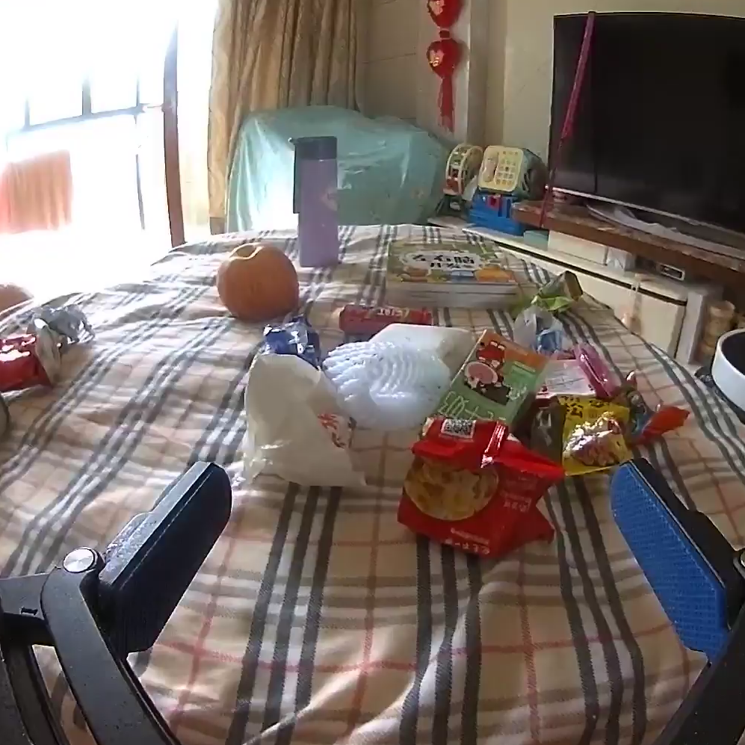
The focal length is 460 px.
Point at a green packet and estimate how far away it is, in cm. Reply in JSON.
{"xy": [496, 384], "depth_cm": 28.6}
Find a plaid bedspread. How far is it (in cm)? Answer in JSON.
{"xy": [329, 644], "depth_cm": 17.1}
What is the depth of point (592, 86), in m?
1.409
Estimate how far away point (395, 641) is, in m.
0.174
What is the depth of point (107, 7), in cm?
219.8
